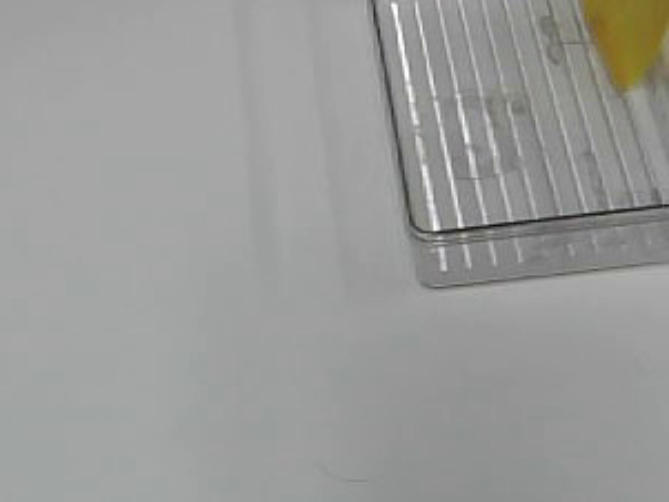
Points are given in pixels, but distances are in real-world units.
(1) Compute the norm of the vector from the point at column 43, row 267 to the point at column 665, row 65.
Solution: ~29.7 centimeters
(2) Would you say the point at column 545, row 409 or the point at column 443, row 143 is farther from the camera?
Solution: The point at column 443, row 143
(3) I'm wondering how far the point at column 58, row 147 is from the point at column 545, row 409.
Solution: ~25.9 centimeters
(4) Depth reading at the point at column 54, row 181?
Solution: ~51.6 centimeters
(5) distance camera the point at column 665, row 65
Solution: ~51.5 centimeters
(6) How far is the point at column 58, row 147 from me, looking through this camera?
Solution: ~52.7 centimeters
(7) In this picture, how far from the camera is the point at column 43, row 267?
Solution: ~49.0 centimeters
